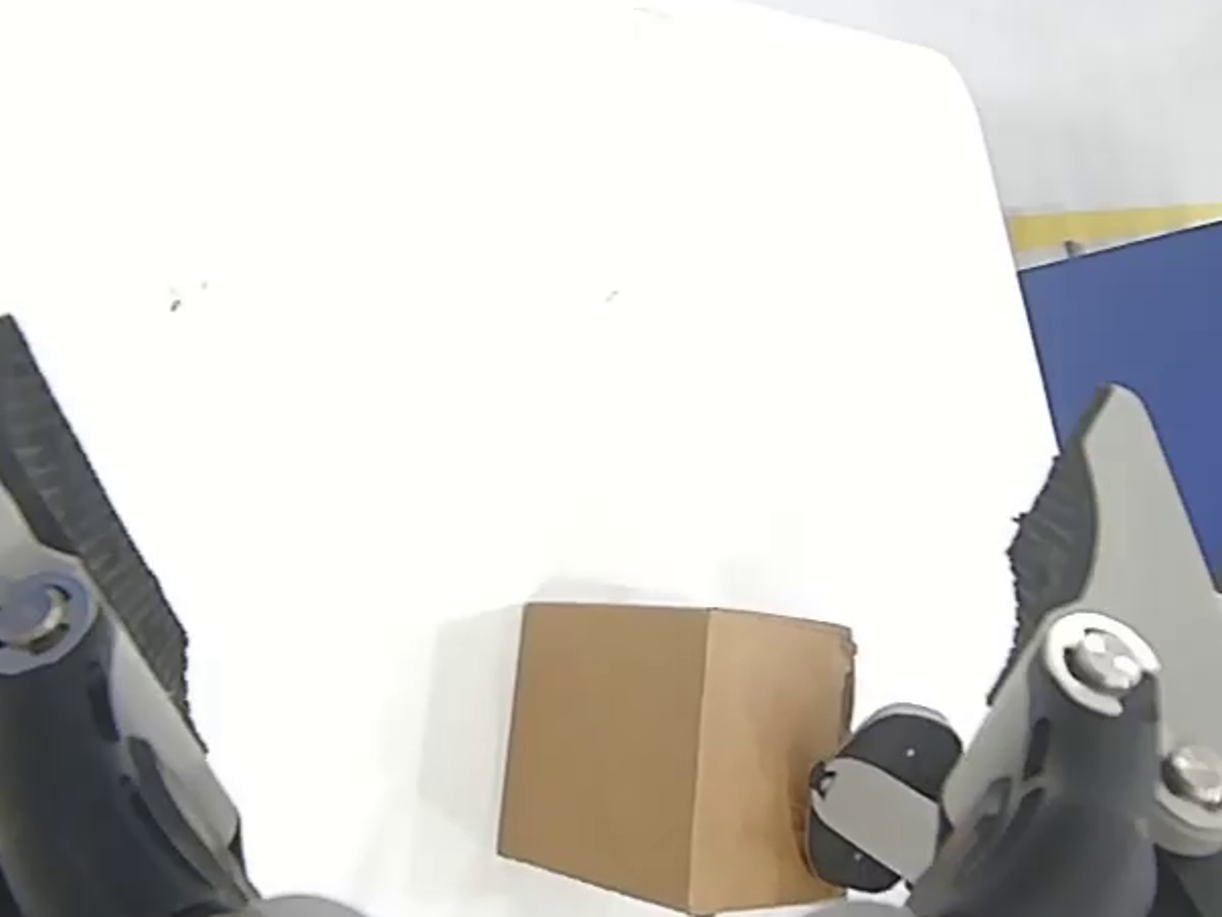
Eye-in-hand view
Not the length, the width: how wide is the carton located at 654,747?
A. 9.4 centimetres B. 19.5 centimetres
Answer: A
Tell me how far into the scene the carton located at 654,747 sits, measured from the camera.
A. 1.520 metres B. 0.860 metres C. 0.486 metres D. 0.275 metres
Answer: D
